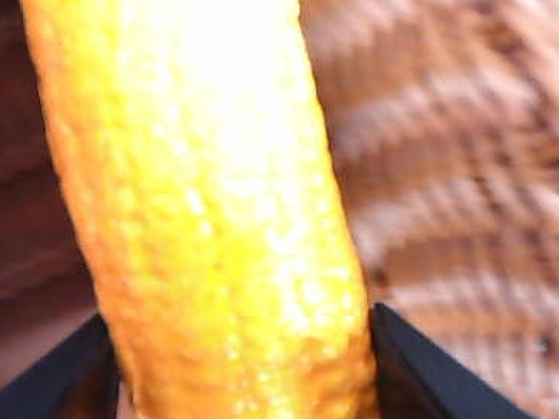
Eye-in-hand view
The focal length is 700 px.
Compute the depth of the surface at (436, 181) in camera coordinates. Approximately 13.9 centimeters.
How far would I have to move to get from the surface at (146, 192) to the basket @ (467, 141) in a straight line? Approximately 6.7 centimeters.
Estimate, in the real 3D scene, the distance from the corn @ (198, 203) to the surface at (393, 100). Approximately 5.9 centimeters.
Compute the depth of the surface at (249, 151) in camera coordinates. Approximately 9.5 centimeters.
